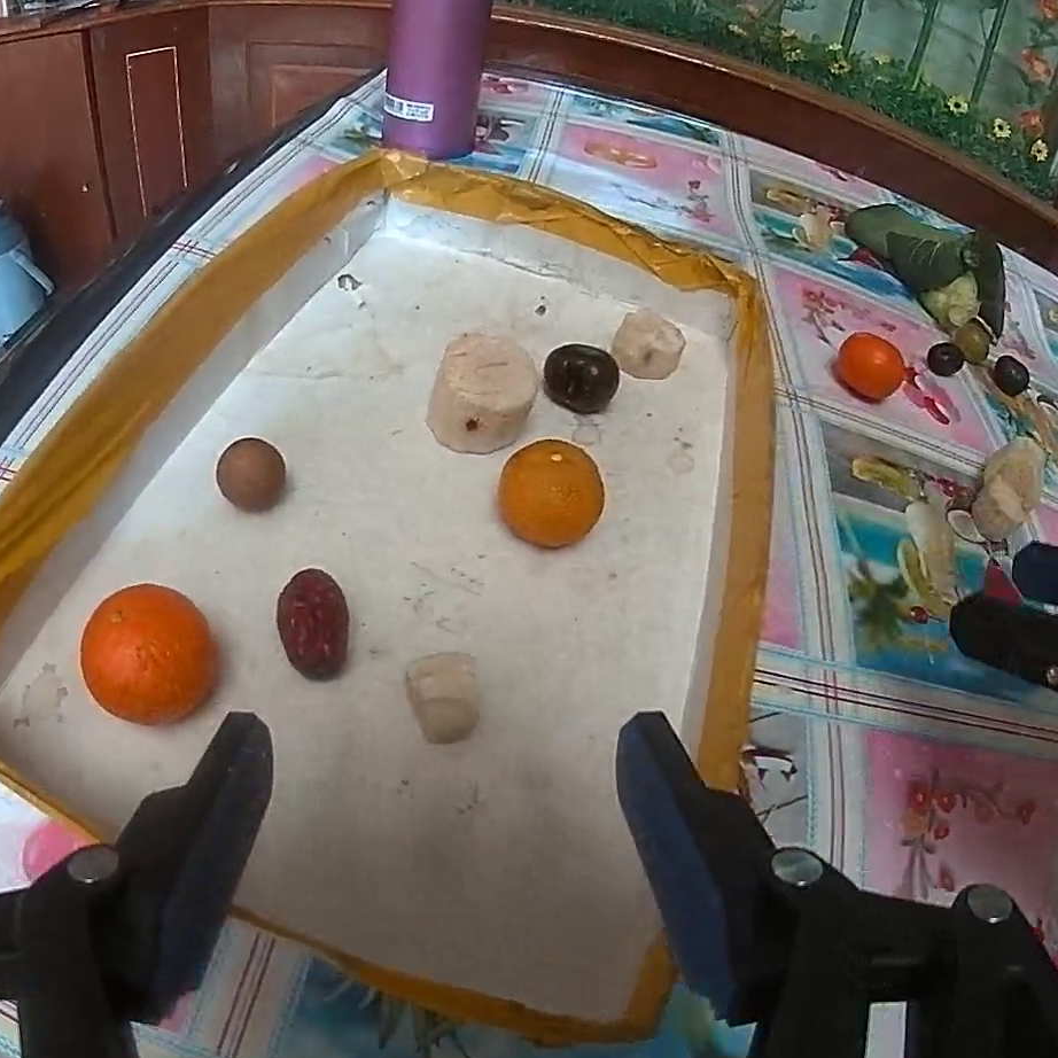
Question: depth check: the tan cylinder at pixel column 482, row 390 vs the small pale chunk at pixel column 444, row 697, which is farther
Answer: the tan cylinder

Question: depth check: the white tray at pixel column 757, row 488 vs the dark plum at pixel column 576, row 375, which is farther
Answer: the dark plum

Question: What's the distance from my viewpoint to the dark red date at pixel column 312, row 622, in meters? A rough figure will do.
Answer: Roughly 0.18 meters from the viewpoint.

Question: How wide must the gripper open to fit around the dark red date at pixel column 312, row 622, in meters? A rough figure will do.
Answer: About 0.02 meters.

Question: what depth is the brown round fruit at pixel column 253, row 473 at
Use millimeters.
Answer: Approximately 201 millimeters.

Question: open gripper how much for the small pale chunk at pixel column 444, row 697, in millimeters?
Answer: Probably around 18 millimeters.

